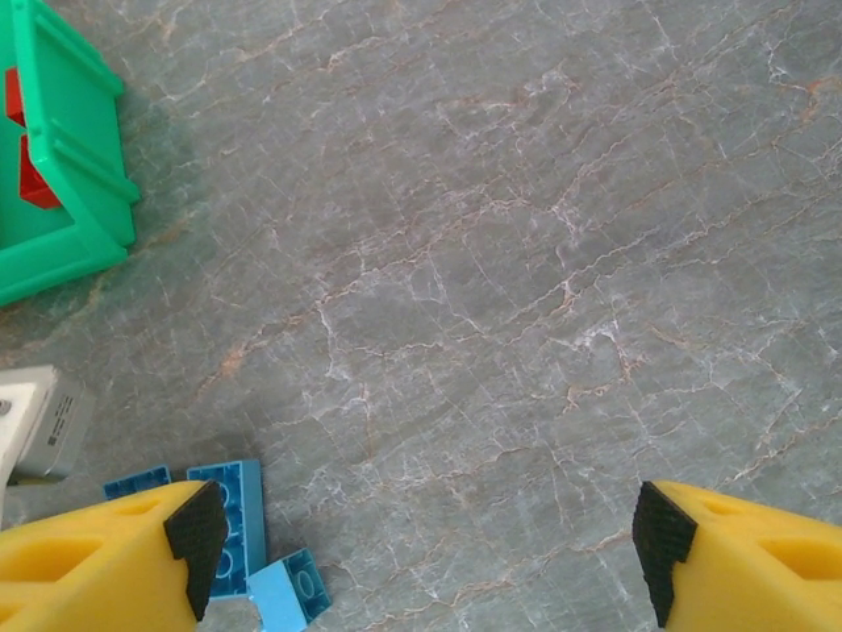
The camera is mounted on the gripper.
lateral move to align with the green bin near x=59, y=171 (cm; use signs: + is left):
19.5
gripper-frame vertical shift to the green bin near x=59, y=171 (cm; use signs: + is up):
2.1
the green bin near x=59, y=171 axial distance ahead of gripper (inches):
8.2
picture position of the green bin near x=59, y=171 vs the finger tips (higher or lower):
higher
